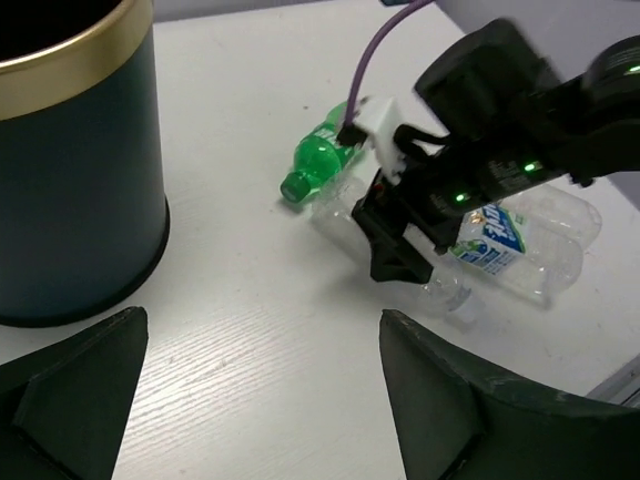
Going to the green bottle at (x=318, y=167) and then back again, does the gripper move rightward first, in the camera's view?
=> yes
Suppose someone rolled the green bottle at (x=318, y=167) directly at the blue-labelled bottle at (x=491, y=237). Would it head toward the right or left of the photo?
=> right
